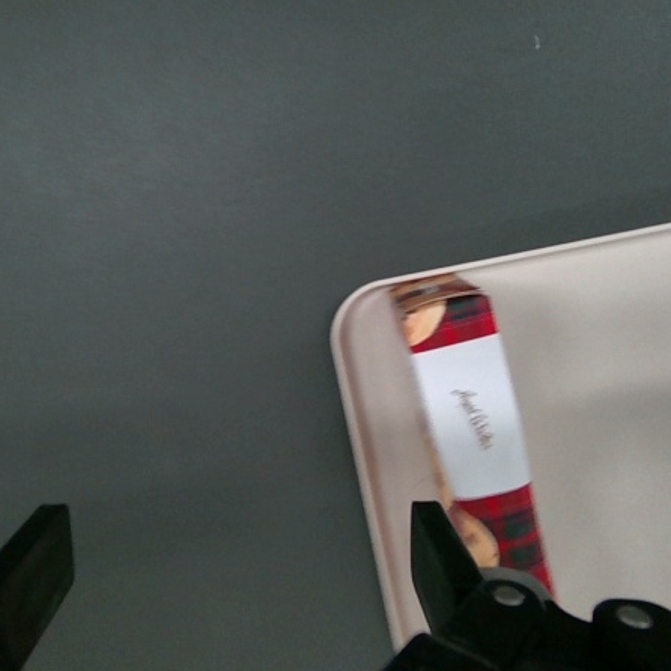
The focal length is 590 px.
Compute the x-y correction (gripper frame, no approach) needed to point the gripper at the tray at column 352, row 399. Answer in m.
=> The alignment correction needed for the tray at column 352, row 399 in gripper coordinates is 0.056 metres right and 0.025 metres down.
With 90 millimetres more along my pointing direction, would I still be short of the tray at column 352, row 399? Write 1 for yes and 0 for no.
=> 1
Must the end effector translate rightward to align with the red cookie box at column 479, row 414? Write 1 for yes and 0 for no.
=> 1
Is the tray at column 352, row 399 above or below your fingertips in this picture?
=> In the picture, the tray at column 352, row 399 is above the fingertips.
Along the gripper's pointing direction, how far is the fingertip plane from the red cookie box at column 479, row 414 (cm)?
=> The approach-axis offset between the TCP and the red cookie box at column 479, row 414 is 9.0 centimetres.
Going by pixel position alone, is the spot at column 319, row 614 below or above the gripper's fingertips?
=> The spot at column 319, row 614 appears below the gripper's fingertips in the image.
